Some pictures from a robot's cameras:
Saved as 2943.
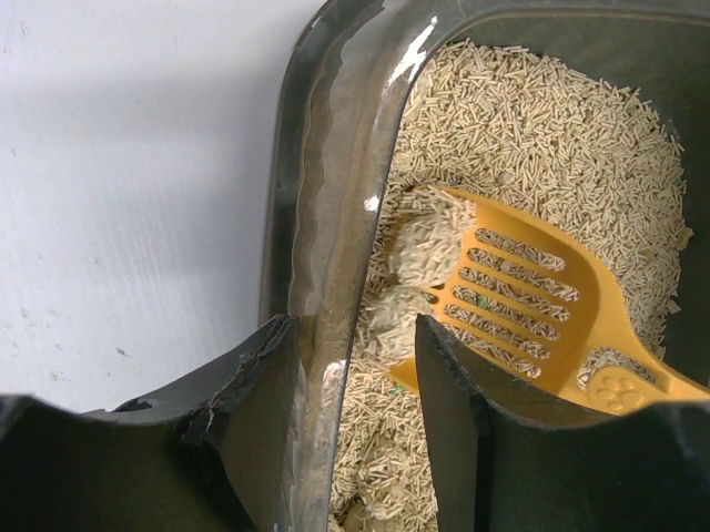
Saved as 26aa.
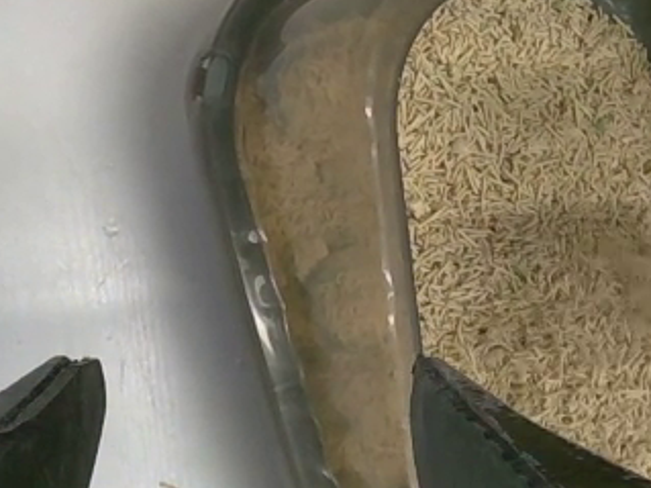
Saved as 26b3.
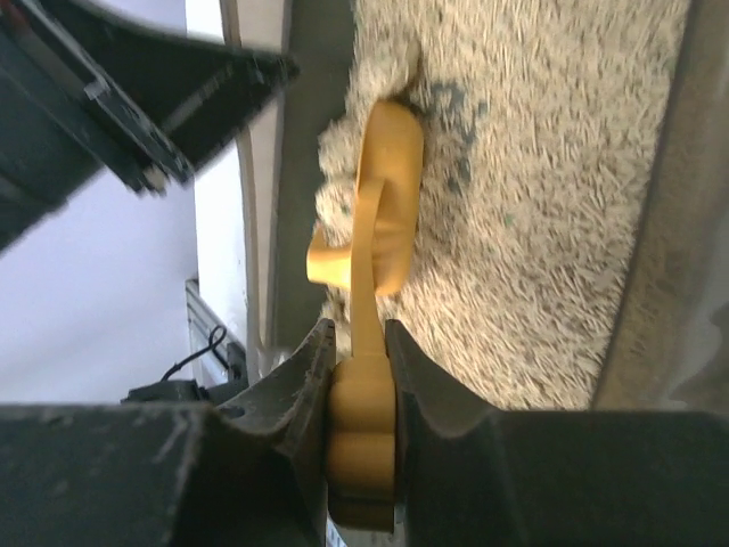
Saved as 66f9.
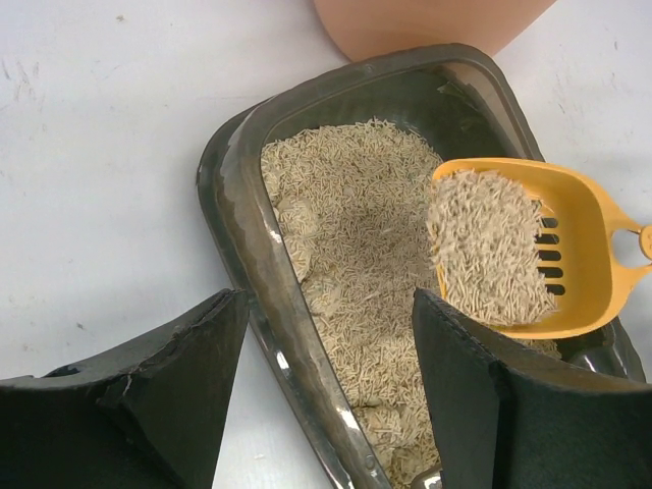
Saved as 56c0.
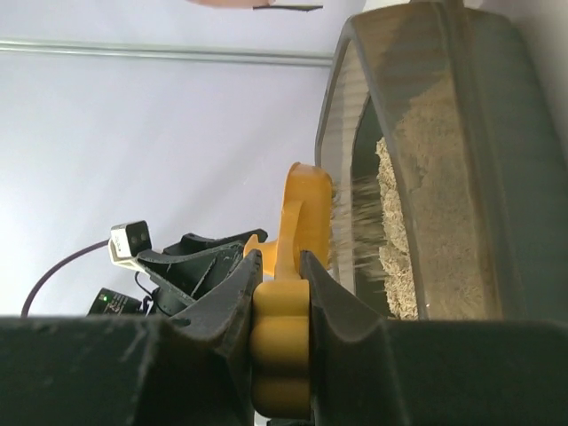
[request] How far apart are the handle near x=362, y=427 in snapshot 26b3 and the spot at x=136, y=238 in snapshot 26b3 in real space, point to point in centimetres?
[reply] The real-world distance between the handle near x=362, y=427 in snapshot 26b3 and the spot at x=136, y=238 in snapshot 26b3 is approximately 70.2 cm.
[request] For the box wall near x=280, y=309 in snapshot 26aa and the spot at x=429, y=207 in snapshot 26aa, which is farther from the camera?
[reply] In terms of distance to the camera, between the box wall near x=280, y=309 in snapshot 26aa and the spot at x=429, y=207 in snapshot 26aa the larger belongs to the spot at x=429, y=207 in snapshot 26aa.
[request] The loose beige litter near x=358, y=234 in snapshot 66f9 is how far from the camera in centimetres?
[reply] The loose beige litter near x=358, y=234 in snapshot 66f9 has a depth from the camera of 34.1 cm.
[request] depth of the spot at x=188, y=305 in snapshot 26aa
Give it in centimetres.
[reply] Seen from the camera, the spot at x=188, y=305 in snapshot 26aa lies at a depth of 28.3 cm.
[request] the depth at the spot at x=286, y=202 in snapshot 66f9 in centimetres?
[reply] The spot at x=286, y=202 in snapshot 66f9 appears at a camera distance of 31.7 cm.
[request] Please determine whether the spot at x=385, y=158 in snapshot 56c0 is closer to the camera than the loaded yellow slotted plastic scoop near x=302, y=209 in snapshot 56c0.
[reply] nope
